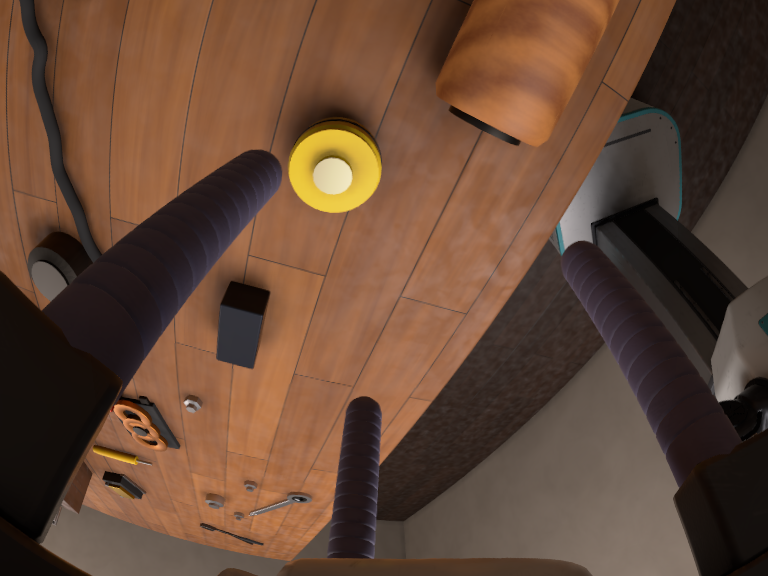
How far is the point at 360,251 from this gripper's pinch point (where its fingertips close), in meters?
0.310

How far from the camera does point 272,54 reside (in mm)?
302

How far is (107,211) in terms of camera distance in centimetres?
38.8

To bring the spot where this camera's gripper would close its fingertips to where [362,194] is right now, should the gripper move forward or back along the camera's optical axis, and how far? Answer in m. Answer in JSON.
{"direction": "forward", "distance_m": 0.212}

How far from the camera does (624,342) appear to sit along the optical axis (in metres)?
0.083

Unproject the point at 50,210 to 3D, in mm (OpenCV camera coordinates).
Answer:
(-468, -109, 375)

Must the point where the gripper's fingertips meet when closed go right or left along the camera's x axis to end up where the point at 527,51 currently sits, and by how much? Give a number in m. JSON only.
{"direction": "right", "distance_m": 0.095}

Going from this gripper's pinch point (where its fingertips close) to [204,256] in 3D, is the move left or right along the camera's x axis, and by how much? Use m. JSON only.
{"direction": "left", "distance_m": 0.041}

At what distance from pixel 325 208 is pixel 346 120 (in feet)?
0.290

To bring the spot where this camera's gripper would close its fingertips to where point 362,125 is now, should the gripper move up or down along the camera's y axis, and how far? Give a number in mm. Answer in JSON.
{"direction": "up", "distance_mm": 161}

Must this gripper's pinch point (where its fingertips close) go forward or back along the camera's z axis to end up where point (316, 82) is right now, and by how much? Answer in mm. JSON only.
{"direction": "forward", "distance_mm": 182}

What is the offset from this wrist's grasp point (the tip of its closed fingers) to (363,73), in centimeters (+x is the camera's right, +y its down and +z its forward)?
(-2.7, -20.5, 17.9)

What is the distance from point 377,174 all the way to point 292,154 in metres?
0.083

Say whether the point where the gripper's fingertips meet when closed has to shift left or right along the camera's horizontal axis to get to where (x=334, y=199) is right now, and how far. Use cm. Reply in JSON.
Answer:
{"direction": "left", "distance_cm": 5.5}

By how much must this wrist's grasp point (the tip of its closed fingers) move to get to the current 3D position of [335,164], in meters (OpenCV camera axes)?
(-0.051, -0.111, 0.182)

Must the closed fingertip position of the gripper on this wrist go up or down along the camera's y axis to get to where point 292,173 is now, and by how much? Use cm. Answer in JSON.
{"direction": "up", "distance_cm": 10.8}

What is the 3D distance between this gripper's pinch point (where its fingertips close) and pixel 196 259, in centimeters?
8.9

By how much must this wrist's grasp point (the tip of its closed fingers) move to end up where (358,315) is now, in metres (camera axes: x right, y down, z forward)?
(-0.042, 0.037, 0.367)

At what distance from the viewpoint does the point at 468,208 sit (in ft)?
1.360

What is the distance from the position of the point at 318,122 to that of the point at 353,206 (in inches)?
3.52
